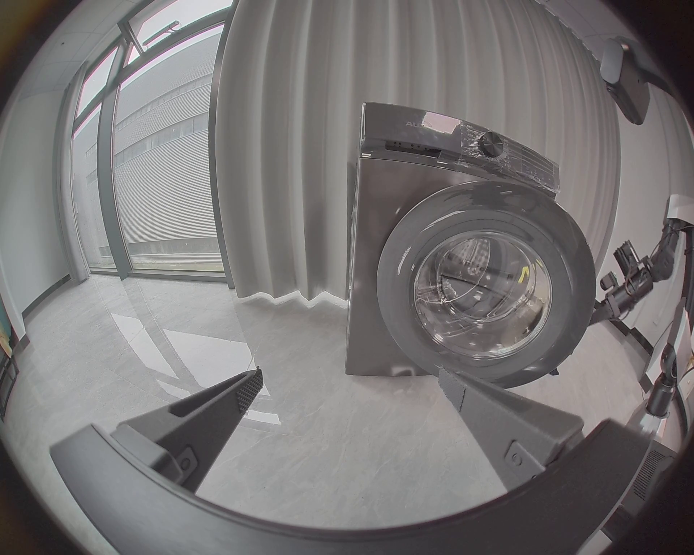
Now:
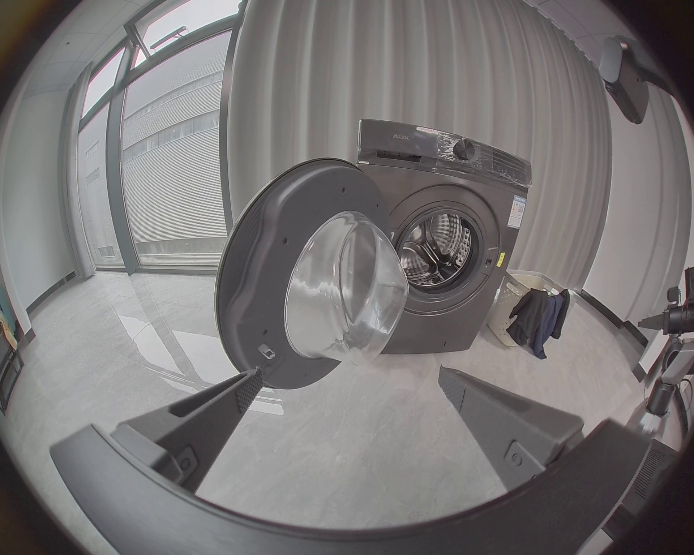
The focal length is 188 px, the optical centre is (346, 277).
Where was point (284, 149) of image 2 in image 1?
[277, 146]
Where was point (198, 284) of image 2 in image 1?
[190, 291]
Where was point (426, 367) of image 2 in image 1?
[434, 392]
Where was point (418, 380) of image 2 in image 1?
[426, 407]
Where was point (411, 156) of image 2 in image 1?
[428, 149]
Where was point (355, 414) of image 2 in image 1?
[355, 448]
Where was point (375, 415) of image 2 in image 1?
[378, 449]
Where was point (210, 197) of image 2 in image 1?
[200, 199]
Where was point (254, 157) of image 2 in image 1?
[245, 155]
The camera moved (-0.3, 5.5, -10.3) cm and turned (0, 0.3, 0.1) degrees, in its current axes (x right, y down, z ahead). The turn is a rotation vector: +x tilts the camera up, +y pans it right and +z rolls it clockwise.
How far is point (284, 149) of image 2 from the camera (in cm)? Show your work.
Match in image 1: (277, 146)
Lens distortion: too large to triangulate
Depth by eye ≈ 86.3 cm
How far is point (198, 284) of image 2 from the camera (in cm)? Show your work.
Match in image 1: (190, 291)
Lens distortion: too large to triangulate
Depth by eye ≈ 122.9 cm
